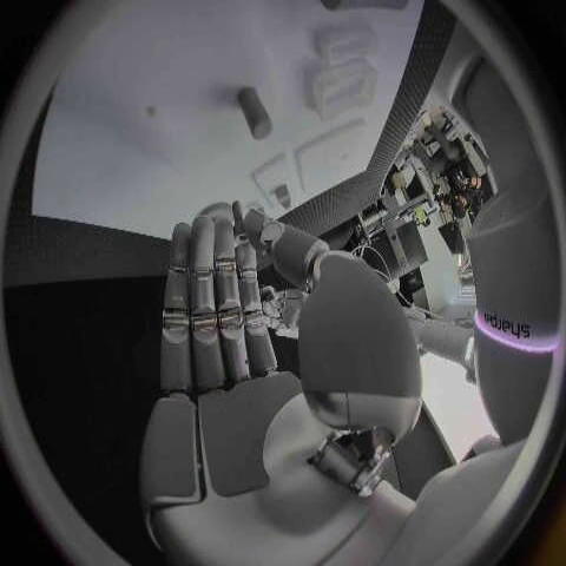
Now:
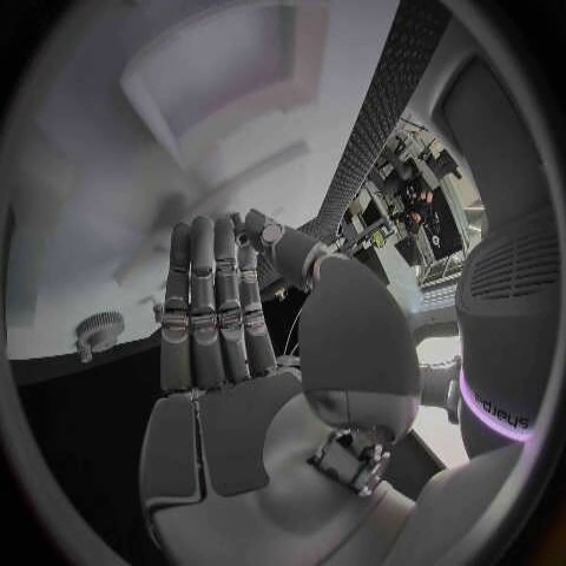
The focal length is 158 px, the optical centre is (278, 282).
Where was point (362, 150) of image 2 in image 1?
[397, 126]
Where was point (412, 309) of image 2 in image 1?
[449, 299]
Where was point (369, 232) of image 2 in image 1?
[411, 207]
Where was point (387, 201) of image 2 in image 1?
[433, 179]
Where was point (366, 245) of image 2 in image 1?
[407, 219]
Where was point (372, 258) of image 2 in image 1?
[412, 234]
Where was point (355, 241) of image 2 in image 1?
[397, 213]
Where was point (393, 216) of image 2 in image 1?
[438, 196]
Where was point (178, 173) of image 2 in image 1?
[311, 124]
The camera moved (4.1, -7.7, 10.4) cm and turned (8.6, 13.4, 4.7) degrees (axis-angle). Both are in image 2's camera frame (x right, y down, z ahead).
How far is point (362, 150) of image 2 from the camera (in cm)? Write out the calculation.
Match in image 1: (397, 126)
Lens distortion: too large to triangulate
Depth by eye ≈ 14.7 cm
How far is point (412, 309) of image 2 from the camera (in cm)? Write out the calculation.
Match in image 1: (449, 299)
Lens distortion: too large to triangulate
Depth by eye ≈ 259.4 cm
